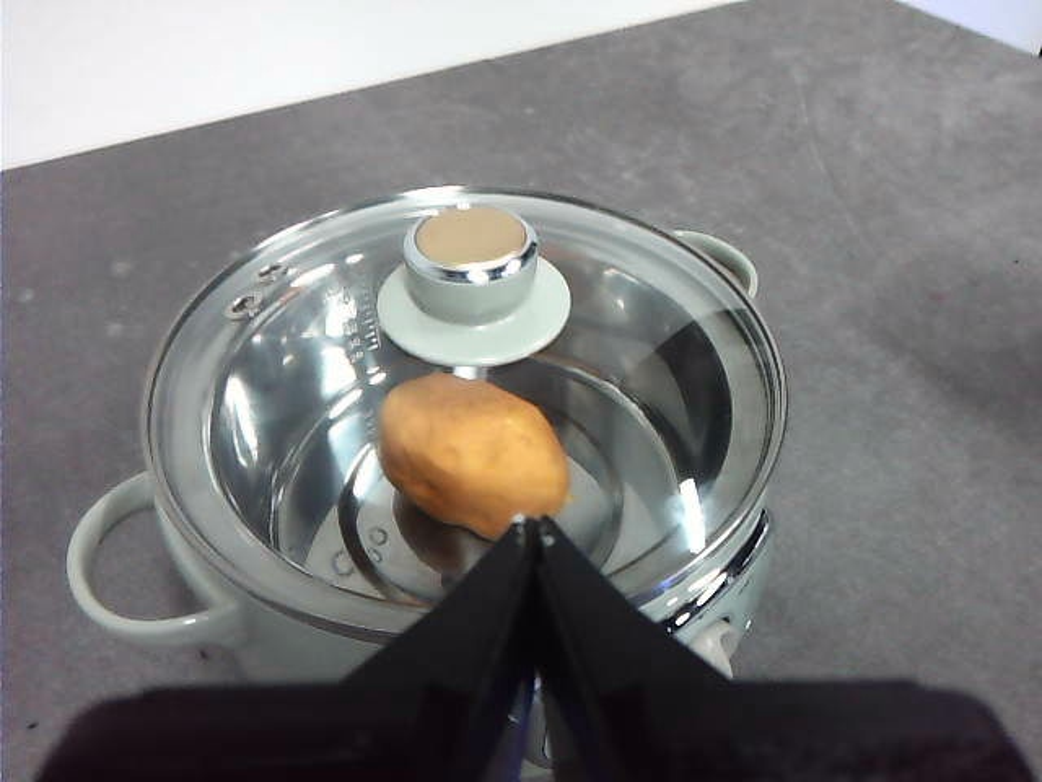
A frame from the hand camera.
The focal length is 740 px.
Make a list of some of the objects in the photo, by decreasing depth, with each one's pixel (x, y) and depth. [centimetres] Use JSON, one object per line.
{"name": "glass pot lid", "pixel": [585, 219], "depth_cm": 35.7}
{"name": "white pot", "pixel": [271, 645], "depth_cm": 24.6}

